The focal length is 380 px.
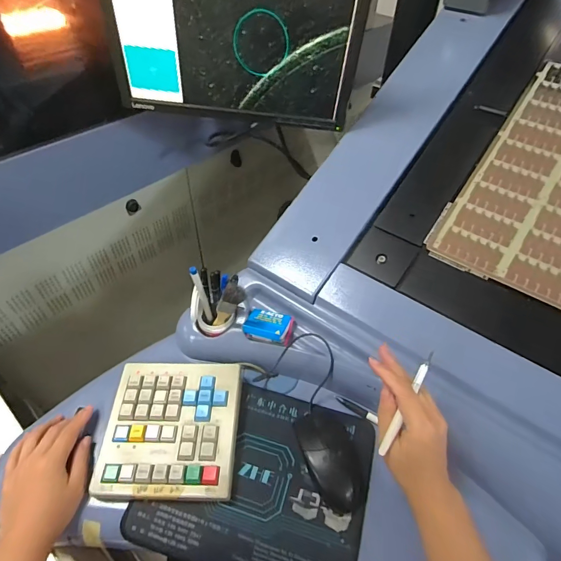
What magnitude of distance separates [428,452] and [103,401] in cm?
41.5

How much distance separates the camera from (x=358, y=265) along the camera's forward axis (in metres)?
0.54

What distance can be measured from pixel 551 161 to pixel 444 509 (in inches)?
19.03

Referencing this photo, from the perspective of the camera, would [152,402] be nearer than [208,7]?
Yes

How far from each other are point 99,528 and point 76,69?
1.08 m

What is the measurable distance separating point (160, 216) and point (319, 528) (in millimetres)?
795

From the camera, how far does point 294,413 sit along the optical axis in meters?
0.50

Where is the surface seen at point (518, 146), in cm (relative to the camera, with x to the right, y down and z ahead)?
(35.1, -19.8, 55.7)

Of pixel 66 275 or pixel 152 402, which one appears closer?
pixel 152 402

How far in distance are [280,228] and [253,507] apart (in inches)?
15.03

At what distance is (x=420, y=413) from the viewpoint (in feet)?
1.19

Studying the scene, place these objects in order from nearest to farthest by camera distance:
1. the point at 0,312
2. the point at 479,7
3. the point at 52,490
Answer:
1. the point at 52,490
2. the point at 479,7
3. the point at 0,312

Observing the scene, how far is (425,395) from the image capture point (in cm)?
39.1

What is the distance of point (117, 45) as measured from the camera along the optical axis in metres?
0.57

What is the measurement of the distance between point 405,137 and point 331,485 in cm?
50.3

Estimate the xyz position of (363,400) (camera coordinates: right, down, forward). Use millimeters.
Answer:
(108, 158, 493)

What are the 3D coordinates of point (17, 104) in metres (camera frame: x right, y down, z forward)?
(-0.665, -0.447, 0.954)

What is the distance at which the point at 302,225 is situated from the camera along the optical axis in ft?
1.93

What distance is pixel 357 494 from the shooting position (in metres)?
0.42

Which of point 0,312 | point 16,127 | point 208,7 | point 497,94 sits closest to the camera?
point 208,7

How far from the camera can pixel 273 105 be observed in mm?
628

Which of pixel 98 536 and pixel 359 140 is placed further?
pixel 359 140

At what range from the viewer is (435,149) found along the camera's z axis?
0.59 meters
